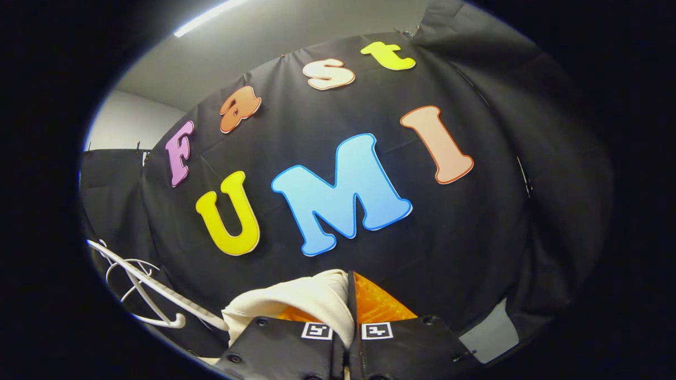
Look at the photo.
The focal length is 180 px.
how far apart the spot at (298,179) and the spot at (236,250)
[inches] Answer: The distance is about 14.6 inches.
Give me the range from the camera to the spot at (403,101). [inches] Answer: I'd say 19.9 inches.
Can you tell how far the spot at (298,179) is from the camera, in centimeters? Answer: Looks like 52.1 centimeters.
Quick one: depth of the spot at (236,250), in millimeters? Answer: About 526 millimeters from the camera.
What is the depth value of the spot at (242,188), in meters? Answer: 0.546 meters or so.
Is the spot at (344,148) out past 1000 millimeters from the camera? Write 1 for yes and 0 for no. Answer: 0
